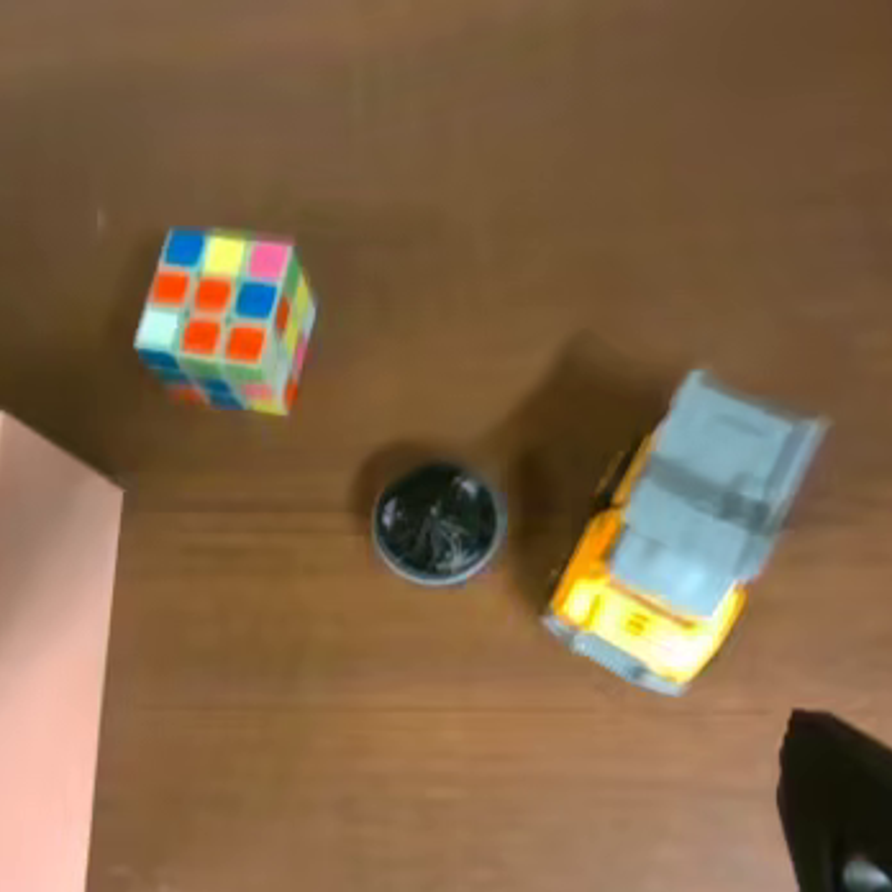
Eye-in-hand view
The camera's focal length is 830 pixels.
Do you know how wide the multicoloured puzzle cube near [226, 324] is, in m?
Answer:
~0.073 meters
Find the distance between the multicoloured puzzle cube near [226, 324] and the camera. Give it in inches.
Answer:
~13.4 inches
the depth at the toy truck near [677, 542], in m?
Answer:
~0.266 meters
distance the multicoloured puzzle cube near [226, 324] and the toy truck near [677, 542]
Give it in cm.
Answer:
~18.9 centimeters
